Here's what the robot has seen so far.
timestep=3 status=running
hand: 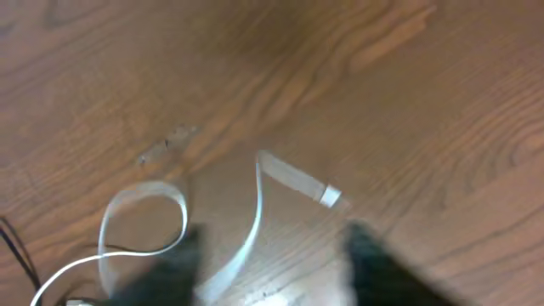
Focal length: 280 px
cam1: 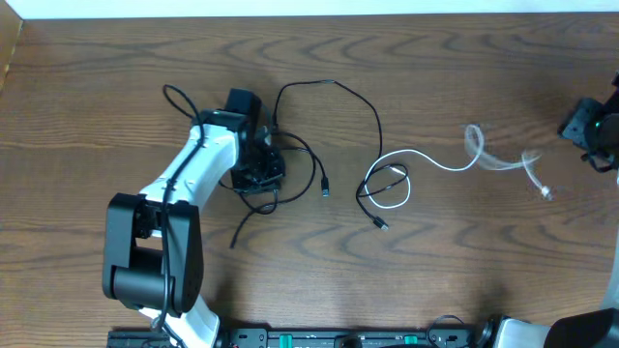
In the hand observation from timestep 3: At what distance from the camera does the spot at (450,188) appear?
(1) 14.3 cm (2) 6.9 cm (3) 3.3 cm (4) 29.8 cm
(4) 29.8 cm
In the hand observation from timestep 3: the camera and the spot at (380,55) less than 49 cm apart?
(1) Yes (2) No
(1) Yes
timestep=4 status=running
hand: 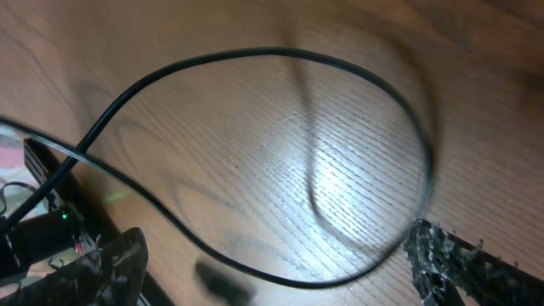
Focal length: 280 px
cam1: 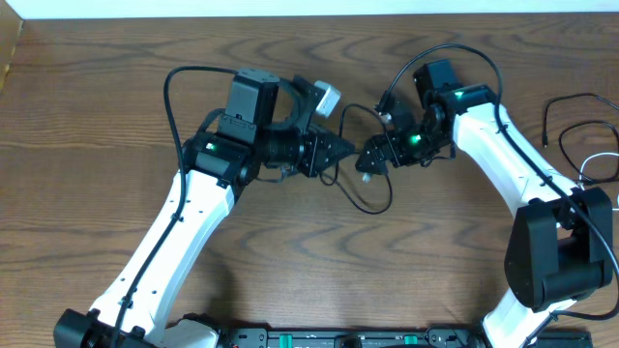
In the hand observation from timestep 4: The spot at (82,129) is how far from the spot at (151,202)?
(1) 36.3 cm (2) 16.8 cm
(2) 16.8 cm
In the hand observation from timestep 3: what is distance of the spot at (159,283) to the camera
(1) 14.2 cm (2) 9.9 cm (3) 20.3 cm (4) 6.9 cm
(4) 6.9 cm
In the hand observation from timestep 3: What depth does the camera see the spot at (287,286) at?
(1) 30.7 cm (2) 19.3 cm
(1) 30.7 cm
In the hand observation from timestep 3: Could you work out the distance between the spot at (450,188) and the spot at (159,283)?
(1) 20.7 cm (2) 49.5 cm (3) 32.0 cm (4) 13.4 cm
(3) 32.0 cm
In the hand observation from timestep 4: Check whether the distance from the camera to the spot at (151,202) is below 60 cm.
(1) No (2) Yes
(2) Yes
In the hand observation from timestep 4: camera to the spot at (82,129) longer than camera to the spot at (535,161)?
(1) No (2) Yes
(2) Yes
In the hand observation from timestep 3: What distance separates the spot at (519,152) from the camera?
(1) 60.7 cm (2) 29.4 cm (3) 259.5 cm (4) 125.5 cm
(2) 29.4 cm
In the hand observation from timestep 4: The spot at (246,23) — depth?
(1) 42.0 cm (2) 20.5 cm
(2) 20.5 cm
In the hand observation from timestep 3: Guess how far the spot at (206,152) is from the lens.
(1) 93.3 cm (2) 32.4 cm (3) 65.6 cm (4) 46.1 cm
(2) 32.4 cm
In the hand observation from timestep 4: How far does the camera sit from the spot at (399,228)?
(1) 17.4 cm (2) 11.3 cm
(1) 17.4 cm
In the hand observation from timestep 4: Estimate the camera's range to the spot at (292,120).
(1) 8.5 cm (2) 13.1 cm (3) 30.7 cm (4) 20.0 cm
(4) 20.0 cm
